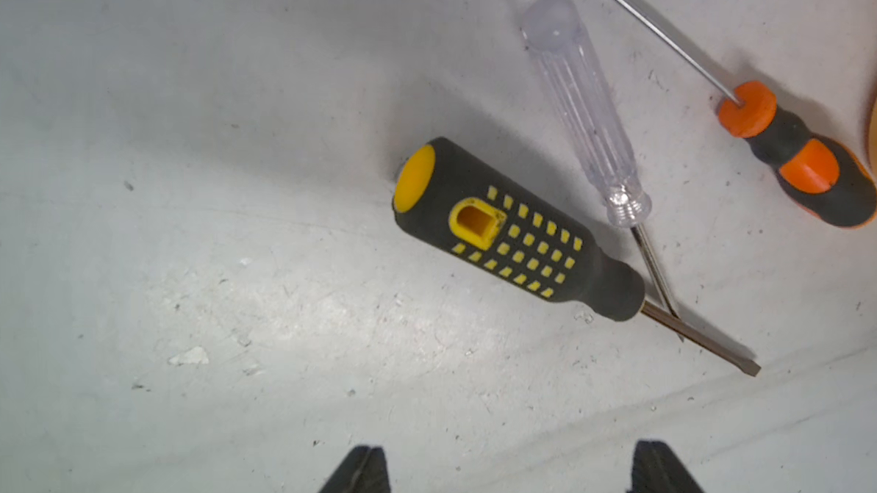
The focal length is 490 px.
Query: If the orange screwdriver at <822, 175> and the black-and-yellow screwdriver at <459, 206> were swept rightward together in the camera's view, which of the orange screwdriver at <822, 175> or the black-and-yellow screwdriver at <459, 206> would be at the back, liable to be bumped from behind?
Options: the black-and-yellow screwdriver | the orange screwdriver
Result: the black-and-yellow screwdriver
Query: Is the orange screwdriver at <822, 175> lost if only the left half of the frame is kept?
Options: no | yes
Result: yes
